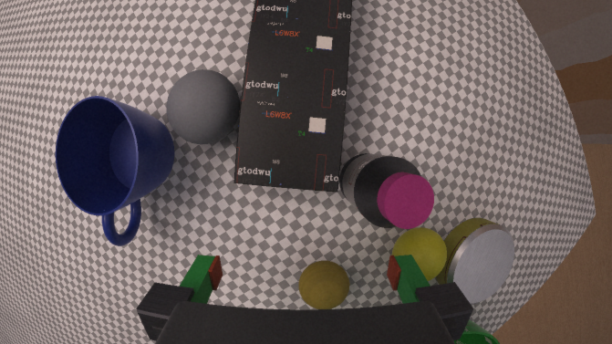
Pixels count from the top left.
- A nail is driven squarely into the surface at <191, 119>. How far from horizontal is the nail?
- approximately 66 degrees
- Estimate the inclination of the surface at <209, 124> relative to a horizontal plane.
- approximately 43 degrees
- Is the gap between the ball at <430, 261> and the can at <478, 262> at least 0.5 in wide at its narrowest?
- no
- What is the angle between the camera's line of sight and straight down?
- approximately 6 degrees
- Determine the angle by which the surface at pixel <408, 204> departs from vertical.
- approximately 90 degrees
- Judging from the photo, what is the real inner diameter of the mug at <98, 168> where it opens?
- approximately 3.1 in
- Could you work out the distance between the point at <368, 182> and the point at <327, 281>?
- approximately 3.6 in
